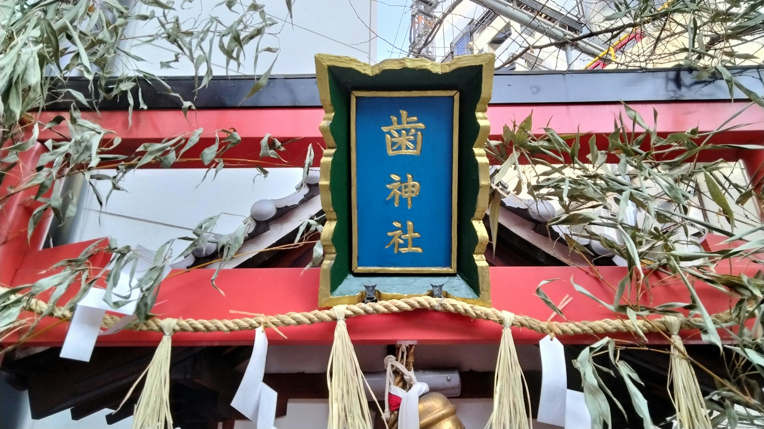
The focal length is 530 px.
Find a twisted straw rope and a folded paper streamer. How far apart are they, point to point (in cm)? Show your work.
Twisted straw rope: pixel (385, 310), depth ≈ 130.8 cm
Folded paper streamer: pixel (98, 308), depth ≈ 126.8 cm
Offset in the image plane ≈ 69.0 cm
Depth offset = 130.8 - 126.8 = 4.0 cm
Total distance = √(offset in the image plane² + depth offset²) = √(69.0² + 4.0²) = 69.1 cm
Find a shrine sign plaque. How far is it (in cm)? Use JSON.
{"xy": [405, 178], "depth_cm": 138.9}
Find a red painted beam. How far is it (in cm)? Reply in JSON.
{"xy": [364, 329], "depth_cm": 137.6}
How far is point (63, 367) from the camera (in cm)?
155.4
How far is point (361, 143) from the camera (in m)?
1.382
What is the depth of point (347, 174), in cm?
140.3
